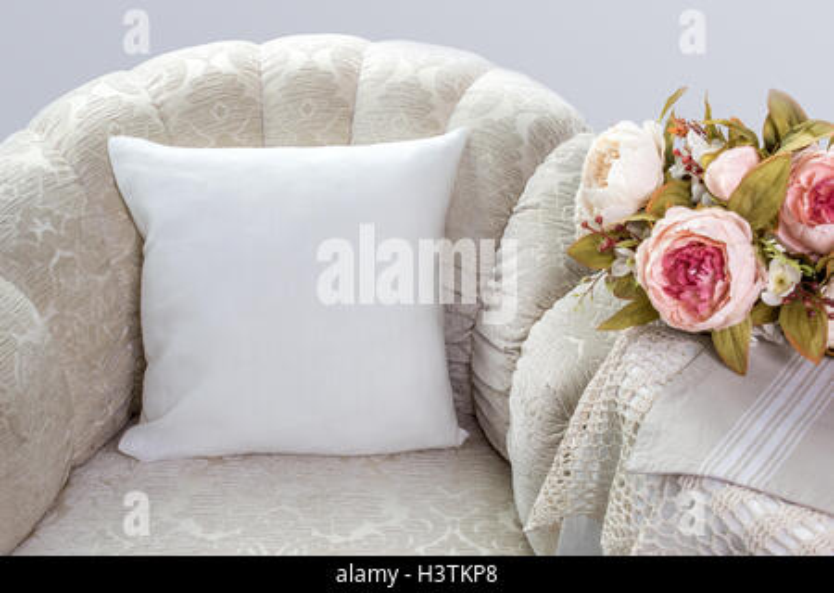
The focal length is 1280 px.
(1) How far away does the green leaf seen at (762, 191) sit from the point where this was shot? Measure in m.
Solution: About 1.28 m.
(2) hey which is further back, the pink peony flower seen at (701, 269) or the white pillow seen at (273, 304)
Solution: The white pillow.
(3) how far away is the chair armrest seen at (553, 390) from the camera in this shot
Measure in m.
Solution: About 1.48 m.
(4) Tell me the distance from the viewpoint to the chair seat cushion seen at (290, 504). Measure in m.
Solution: About 1.55 m.
(5) Give me the depth of the cream peony flower seen at (621, 173). Measure in m.
Solution: About 1.35 m.
(6) How far off is pixel (508, 506) from whoever took this picture? Measure in m.
Solution: About 1.57 m.
(7) Quick one: depth of pixel (406, 391)? Measure in m.
Solution: About 1.61 m.
(8) How far away from the viewer does pixel (555, 425) sit? Measure in m.
Solution: About 1.48 m.
